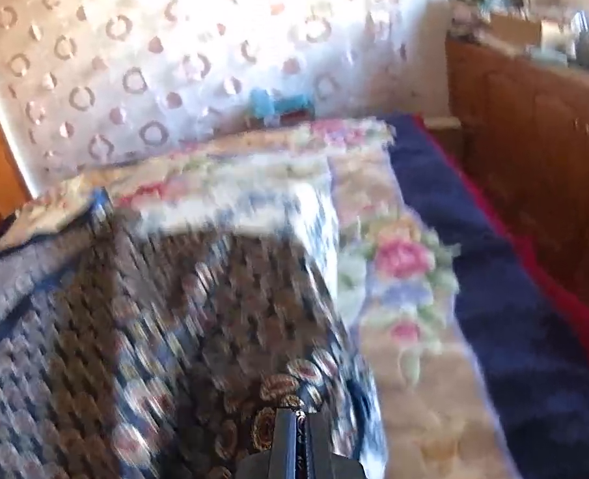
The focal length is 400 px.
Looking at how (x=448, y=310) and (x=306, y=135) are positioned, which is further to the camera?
(x=306, y=135)

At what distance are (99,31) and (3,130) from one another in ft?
2.711

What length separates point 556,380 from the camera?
1.346 feet

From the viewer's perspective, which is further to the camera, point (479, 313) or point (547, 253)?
point (547, 253)

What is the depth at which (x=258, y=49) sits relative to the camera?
5.985 ft

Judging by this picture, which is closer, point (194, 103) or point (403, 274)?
point (403, 274)

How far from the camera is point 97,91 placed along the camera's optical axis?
1.848 m

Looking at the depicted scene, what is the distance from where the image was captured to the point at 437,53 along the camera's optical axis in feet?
6.008

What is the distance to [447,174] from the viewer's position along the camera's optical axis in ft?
3.077

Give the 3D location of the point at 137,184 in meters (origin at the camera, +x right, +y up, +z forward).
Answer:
(-0.508, 0.194, 1.243)

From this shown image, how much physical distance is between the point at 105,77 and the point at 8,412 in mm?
2061

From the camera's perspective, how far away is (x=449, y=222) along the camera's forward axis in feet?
2.477

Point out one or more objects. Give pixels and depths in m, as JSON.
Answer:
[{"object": "blue blanket", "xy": [522, 342], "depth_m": 0.479}, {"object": "floral cover", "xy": [403, 290], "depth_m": 0.621}]

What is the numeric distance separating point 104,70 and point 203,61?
522 mm

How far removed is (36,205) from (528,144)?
5.947 feet

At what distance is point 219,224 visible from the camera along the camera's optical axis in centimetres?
32.0

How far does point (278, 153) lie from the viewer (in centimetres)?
120.6

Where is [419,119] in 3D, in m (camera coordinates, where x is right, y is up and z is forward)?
(0.439, 0.443, 1.352)
